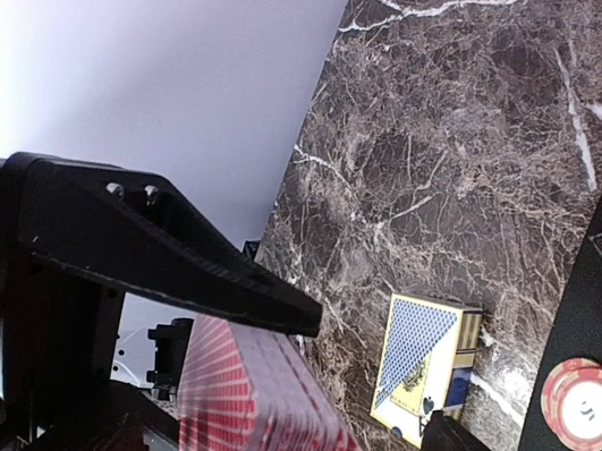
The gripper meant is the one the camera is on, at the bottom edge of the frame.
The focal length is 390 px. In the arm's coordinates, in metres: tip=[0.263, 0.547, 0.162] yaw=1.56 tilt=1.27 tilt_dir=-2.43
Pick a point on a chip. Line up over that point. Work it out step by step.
Chip: at (592, 407)
Going straight down, the gripper lands at: (284, 441)
Gap right in the image ≈ 0.025 m
Gap up in the image ≈ -0.009 m (as if seen from straight overhead; perspective puts the point's pixel above the landing spot)
Image right, in the arm's axes = (cos(yaw), sin(yaw)) = (cos(1.56), sin(1.56)) = (0.011, 1.000)
Image up, in the arm's axes = (-sin(yaw), cos(yaw)) = (-1.000, 0.011)
Move = gap right · image right + gap up · image up = 0.025 · (0.011, 1.000) + (-0.009) · (-1.000, 0.011) = (0.009, 0.025) m
Goal = tip + move = (0.263, 0.547) + (0.009, 0.025) = (0.272, 0.572) m
Length of the move = √(0.009² + 0.025²) = 0.027 m
Lined up already (within 0.02 m)? 0.027 ≥ 0.02, so no
